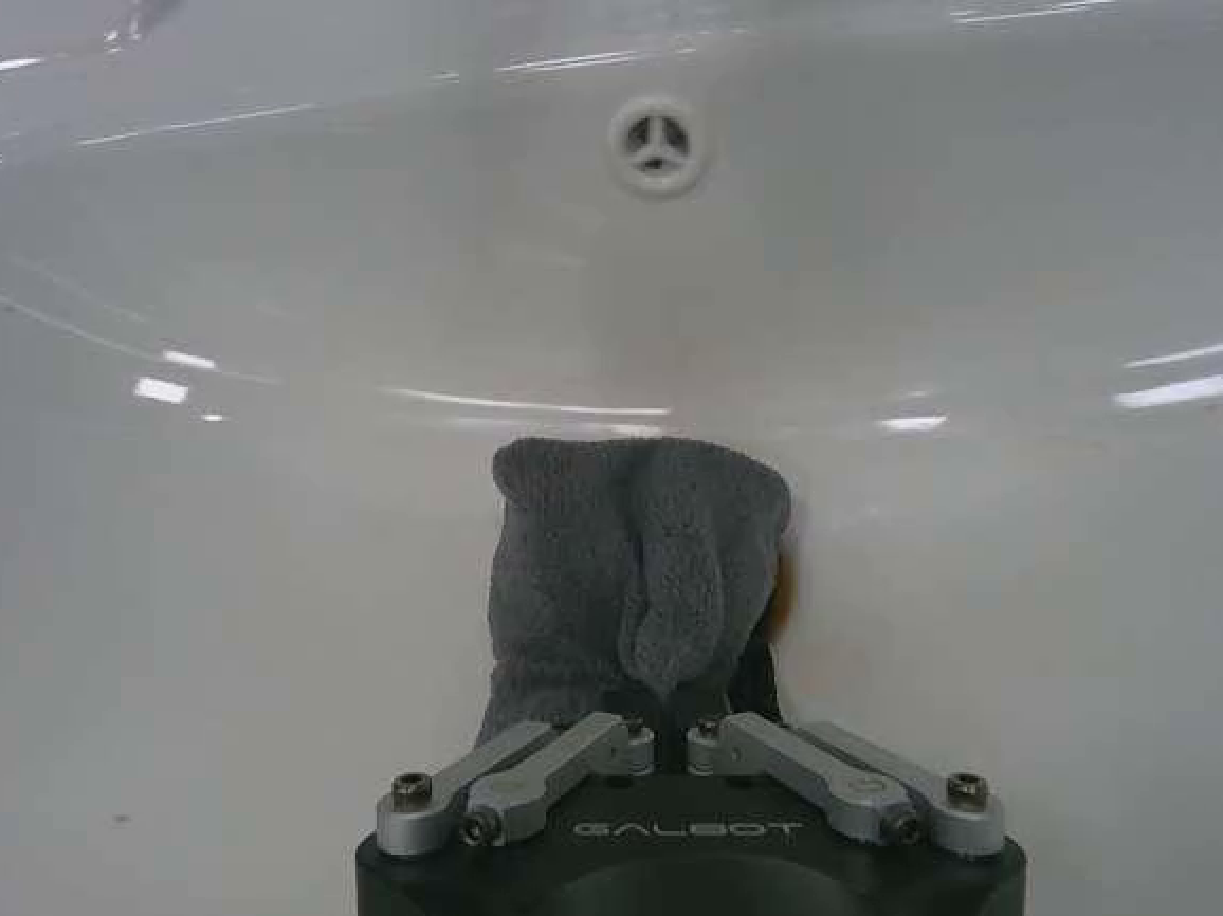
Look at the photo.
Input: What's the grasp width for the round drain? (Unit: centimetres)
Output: The round drain: about 2.7 cm.
